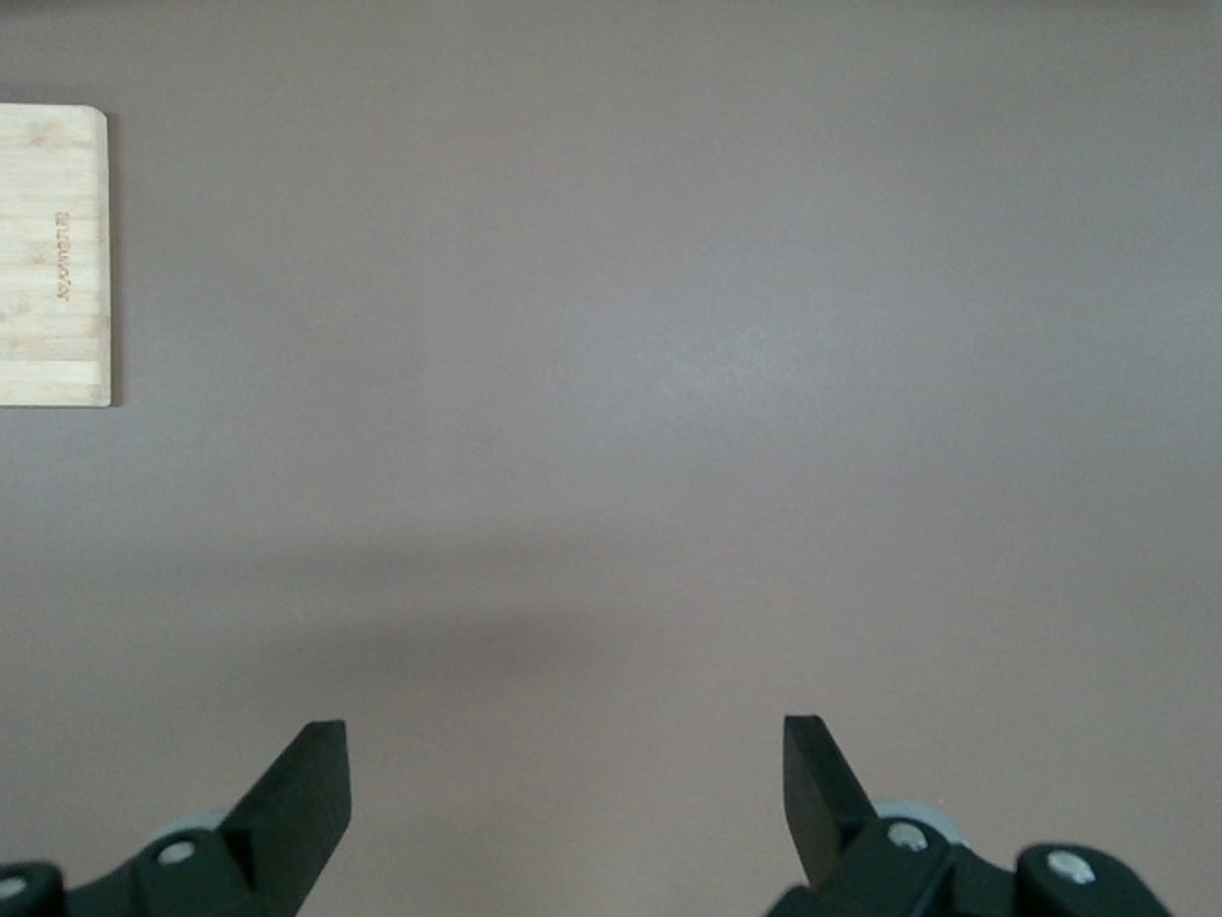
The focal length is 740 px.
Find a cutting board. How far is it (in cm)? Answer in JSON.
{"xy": [52, 144], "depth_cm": 58.2}
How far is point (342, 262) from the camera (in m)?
0.601
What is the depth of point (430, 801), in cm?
61.4
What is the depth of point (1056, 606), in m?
0.620
